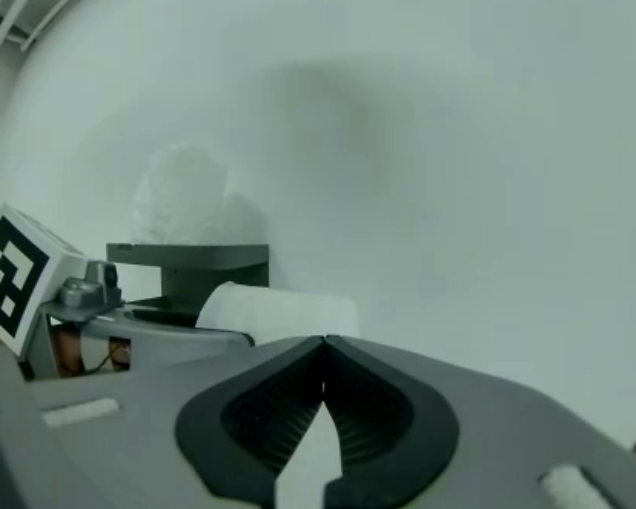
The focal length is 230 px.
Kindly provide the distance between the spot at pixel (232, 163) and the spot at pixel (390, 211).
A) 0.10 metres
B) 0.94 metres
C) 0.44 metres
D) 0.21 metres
D)
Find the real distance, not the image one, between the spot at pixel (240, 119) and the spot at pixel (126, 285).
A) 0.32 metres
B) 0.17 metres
A)
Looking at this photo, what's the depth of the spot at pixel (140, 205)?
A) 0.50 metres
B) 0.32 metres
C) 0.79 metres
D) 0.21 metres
D)
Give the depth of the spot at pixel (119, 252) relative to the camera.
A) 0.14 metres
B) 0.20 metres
B)
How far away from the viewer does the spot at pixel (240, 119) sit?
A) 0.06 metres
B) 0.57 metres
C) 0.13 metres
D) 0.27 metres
D)
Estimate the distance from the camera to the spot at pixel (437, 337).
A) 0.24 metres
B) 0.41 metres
A)
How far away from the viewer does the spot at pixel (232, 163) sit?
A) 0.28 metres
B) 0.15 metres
A)
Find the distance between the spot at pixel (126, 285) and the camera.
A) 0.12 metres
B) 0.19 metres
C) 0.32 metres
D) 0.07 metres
C)
